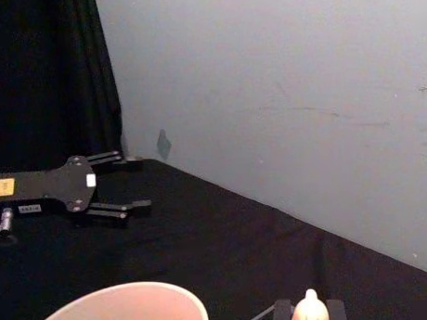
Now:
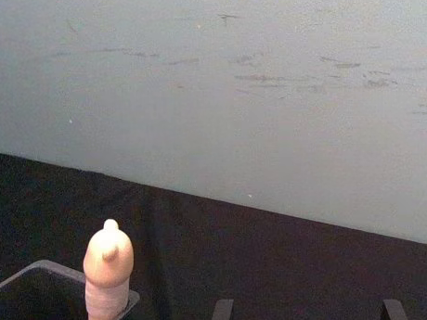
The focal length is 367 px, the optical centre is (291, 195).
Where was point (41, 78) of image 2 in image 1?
[246, 125]
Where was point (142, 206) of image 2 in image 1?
[313, 247]
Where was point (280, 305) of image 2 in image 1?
out of view
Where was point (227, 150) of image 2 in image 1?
[401, 209]
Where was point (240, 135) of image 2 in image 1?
[417, 197]
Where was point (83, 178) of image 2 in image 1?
[263, 211]
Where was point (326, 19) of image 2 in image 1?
out of view
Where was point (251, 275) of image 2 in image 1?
out of view
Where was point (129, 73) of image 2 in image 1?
[321, 129]
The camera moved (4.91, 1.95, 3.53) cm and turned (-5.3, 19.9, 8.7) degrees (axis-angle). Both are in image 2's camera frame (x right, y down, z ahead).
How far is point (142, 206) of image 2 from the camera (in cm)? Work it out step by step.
Match in image 1: (313, 247)
Lens distortion: small
Without the rotation = (313, 247) rotated by (5.3, -19.9, -8.7) degrees = (189, 220)
Shift in x = 189 - 142 = 47 px
Pixels from centre = 189 - 291 = -102 px
Depth = (focal length · move right - pixels from centre · move ahead) / shift = (367 · 4.91 - (-102) · 3.53) / 47 = (1801.97 - (-360.06)) / 47 = 2162.03 / 47 = 46.0 cm
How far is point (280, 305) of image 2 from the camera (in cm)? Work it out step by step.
Match in image 1: out of view, so can't triangulate
Depth by eye ≈ 32.9 cm
